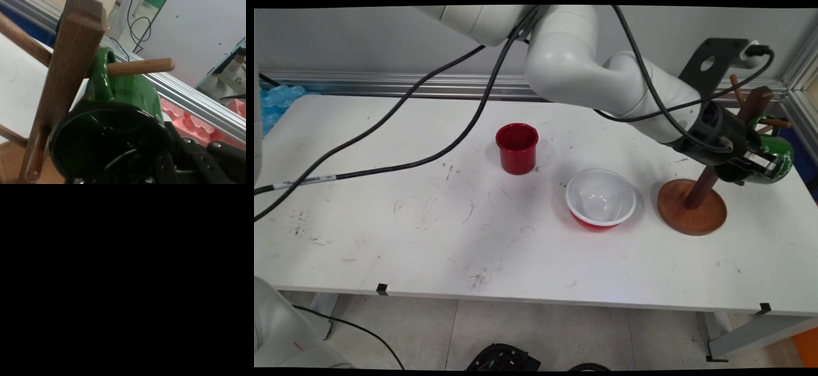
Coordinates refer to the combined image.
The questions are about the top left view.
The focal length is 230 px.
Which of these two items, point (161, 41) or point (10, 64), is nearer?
point (10, 64)

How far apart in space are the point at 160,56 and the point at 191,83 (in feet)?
0.591

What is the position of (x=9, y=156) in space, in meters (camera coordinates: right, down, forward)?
(-0.169, 0.096, 0.349)

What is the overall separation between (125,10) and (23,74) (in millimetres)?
436

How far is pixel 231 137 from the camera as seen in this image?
0.892 meters

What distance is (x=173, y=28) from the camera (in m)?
0.821

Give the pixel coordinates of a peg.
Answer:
[140, 66]

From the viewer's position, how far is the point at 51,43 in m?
0.763

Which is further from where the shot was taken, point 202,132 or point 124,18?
point 202,132

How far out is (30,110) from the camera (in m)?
0.437

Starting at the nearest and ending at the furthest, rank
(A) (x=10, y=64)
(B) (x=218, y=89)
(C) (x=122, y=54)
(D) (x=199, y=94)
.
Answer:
(A) (x=10, y=64), (C) (x=122, y=54), (D) (x=199, y=94), (B) (x=218, y=89)

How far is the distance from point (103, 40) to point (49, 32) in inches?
6.18

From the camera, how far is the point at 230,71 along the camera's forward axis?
176.7 centimetres

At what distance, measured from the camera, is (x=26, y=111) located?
43.3 cm

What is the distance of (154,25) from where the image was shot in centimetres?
82.9

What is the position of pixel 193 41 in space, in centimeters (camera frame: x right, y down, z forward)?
(25.2, -18.1, 83.8)

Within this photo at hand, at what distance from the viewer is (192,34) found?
82.2 cm

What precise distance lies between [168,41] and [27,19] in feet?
1.559
